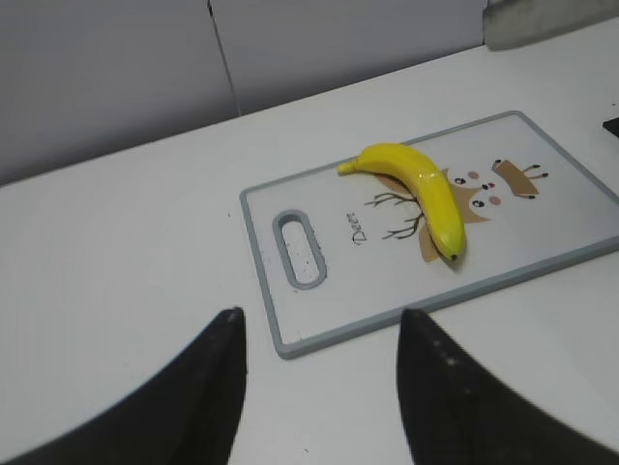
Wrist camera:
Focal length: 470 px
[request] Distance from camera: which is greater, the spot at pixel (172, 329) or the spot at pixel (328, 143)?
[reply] spot at pixel (328, 143)
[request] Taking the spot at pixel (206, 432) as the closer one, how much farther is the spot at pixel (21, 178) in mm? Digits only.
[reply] 609
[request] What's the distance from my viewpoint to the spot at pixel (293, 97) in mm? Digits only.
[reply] 731
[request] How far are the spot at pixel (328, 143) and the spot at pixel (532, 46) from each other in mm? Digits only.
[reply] 356
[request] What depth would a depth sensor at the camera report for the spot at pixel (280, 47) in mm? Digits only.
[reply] 673
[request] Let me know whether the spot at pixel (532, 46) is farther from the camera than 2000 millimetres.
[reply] No.
